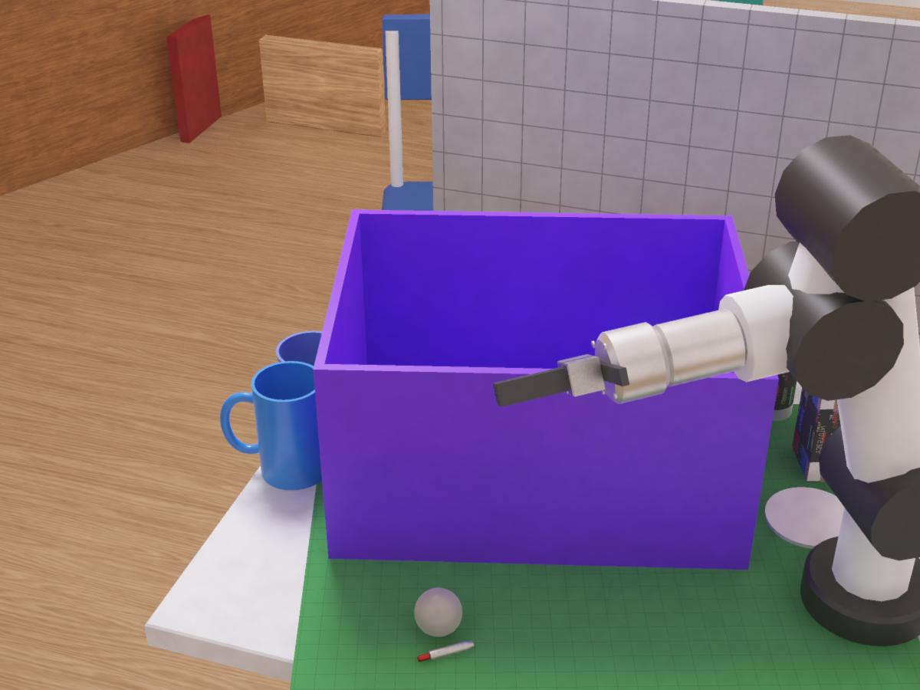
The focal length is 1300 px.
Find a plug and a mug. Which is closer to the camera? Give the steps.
Plug: at (446, 651), depth ≈ 113.5 cm
Mug: at (281, 425), depth ≈ 128.5 cm
Comparison: 113.5 < 128.5
Closer to the camera: plug
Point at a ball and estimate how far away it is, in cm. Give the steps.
Pixel: (438, 612)
Edges: (438, 588), (438, 636)
Apparent size = 636 − 588 = 48 px
Physical size ≈ 4.2 cm
Depth = focal length × physical size ÷ apparent size = 1300 × 4.2 ÷ 48 = 113.8 cm
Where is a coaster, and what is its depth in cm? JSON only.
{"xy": [804, 515], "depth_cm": 128.9}
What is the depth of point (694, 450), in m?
1.16
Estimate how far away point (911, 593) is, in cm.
115.4
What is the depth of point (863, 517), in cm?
107.9
